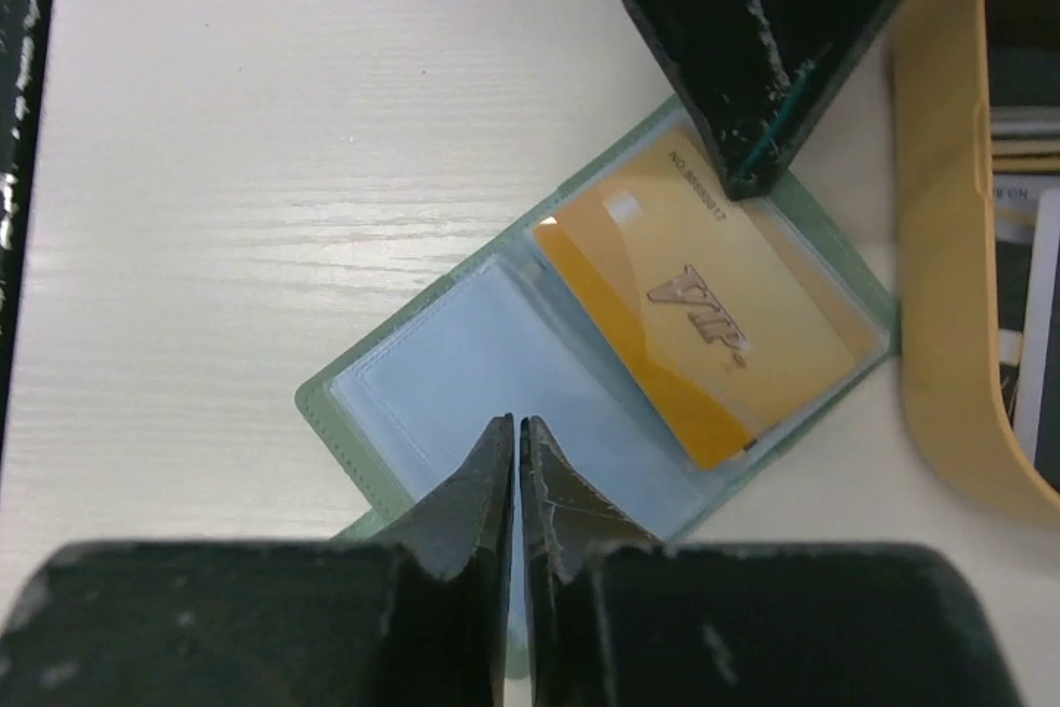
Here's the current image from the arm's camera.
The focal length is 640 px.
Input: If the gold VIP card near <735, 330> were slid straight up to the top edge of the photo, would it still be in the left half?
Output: no
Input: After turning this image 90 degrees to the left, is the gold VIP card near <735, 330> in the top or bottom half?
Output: top
